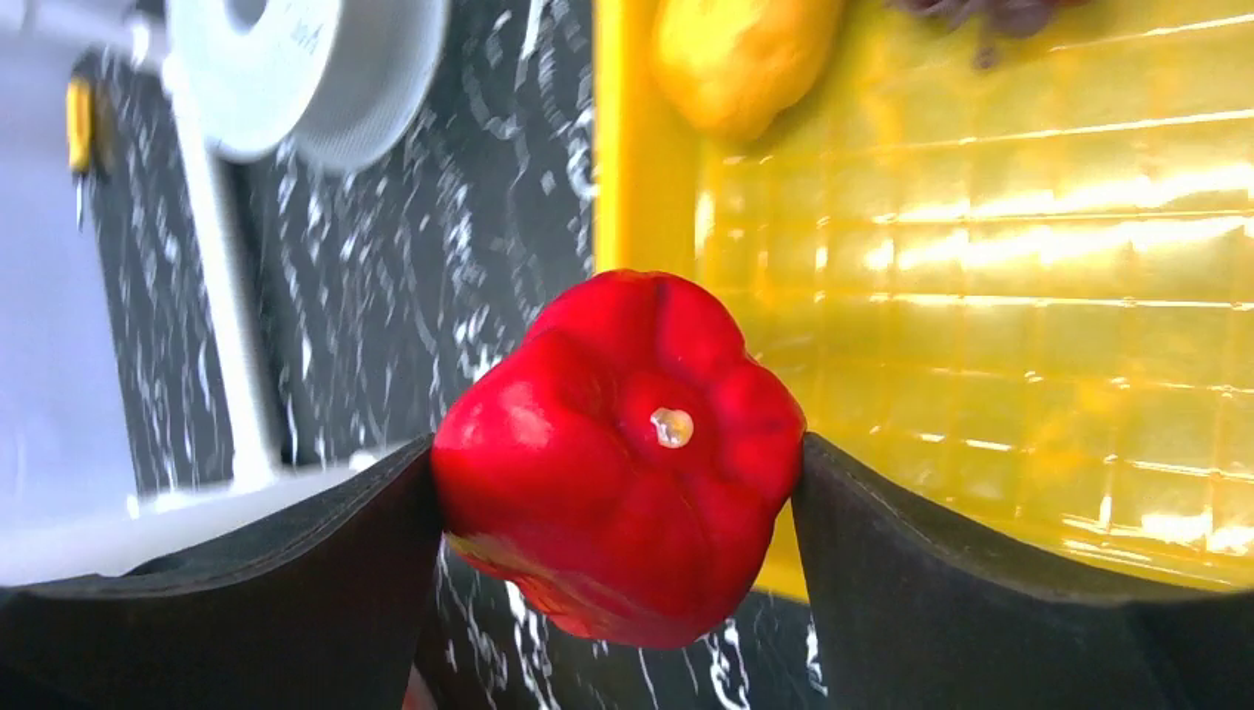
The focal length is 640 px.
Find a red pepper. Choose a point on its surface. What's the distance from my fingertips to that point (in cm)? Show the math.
Where the fingertips would meet: pixel (619, 443), depth ≈ 14.9 cm
Red pepper: pixel (615, 457), depth ≈ 11.2 cm
Forward = object depth - fingertip depth = 11.2 - 14.9 = -3.7 cm
Right of the fingertips ≈ 0.0 cm
Down from the fingertips ≈ -0.2 cm
Total distance = sqrt(forward^2 + right^2 + down^2) = sqrt((-3.7)^2 + 0.0^2 + (-0.2)^2) = 3.7 cm
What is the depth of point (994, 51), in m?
0.214
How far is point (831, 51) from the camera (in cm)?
24.1
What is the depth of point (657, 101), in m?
0.261
